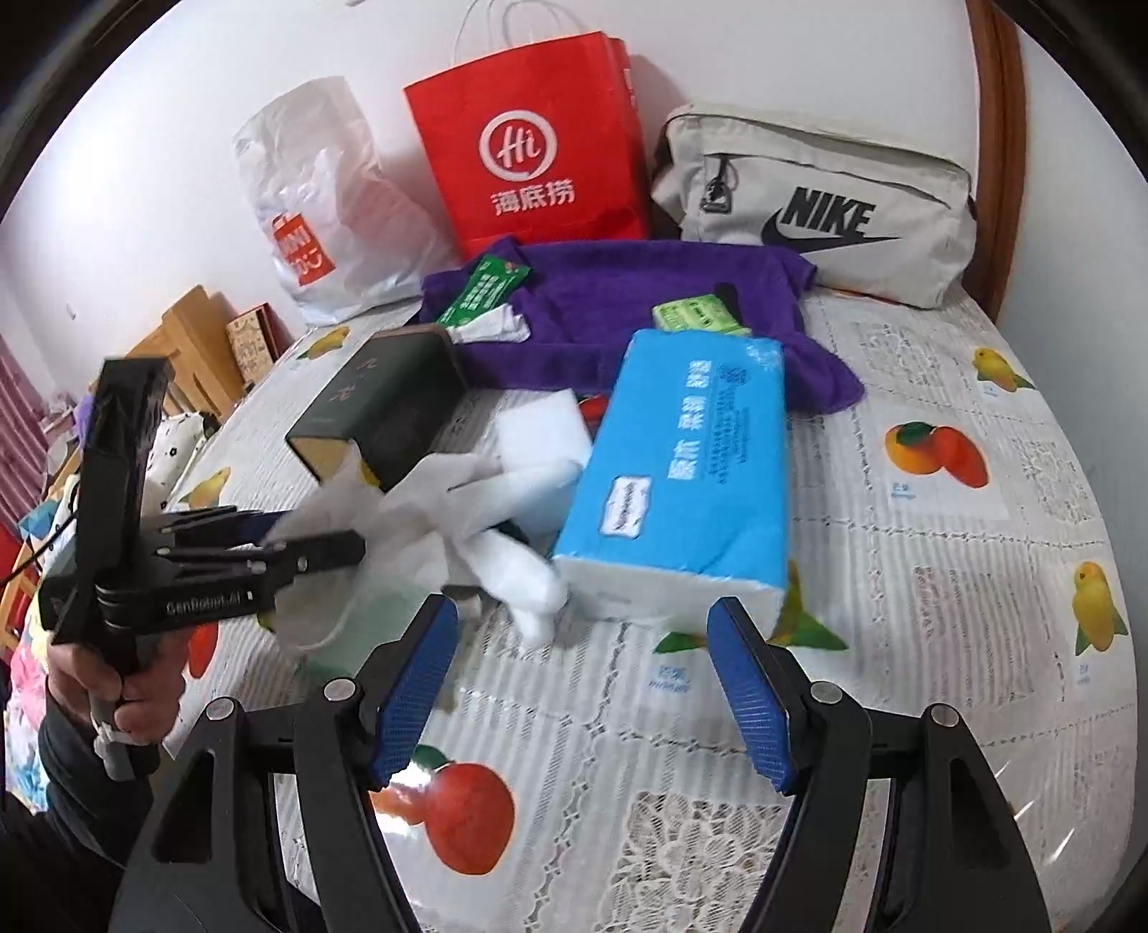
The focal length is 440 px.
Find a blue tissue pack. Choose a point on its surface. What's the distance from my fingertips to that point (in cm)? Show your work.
Where the fingertips would meet: pixel (587, 610), depth ≈ 12.9 cm
Blue tissue pack: pixel (679, 516), depth ≈ 16.0 cm
Forward = object depth − fingertip depth = 16.0 − 12.9 = 3.1 cm
Right of the fingertips ≈ 3.4 cm
Down from the fingertips ≈ -2.6 cm
Total distance = √(forward² + right² + down²) = √(3.1² + 3.4² + (-2.6)²) = 5.3 cm
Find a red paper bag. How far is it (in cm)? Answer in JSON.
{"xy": [532, 134], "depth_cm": 34.9}
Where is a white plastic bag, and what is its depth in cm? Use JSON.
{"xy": [352, 244], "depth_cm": 39.9}
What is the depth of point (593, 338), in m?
0.344
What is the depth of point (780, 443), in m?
0.175
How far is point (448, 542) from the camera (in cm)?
20.8
